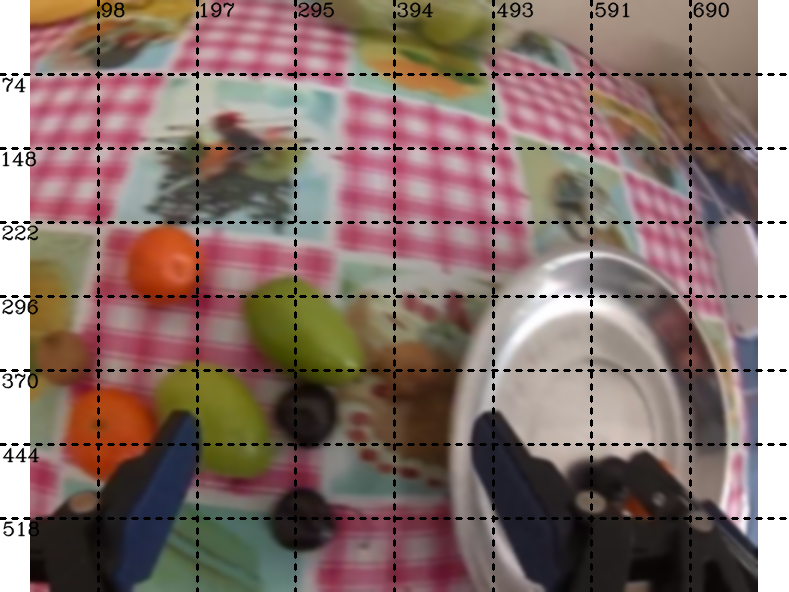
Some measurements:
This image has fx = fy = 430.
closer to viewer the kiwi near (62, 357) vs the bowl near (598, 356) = The kiwi.
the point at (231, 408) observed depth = 145 millimetres.
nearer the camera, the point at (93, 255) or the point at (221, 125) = The point at (93, 255).
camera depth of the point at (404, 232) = 234 millimetres.
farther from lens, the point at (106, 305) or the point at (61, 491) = The point at (106, 305).
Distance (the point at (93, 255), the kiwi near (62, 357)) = 63 millimetres.
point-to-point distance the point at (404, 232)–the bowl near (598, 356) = 143 millimetres.
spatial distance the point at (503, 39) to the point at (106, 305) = 350 millimetres.
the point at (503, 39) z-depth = 304 millimetres.
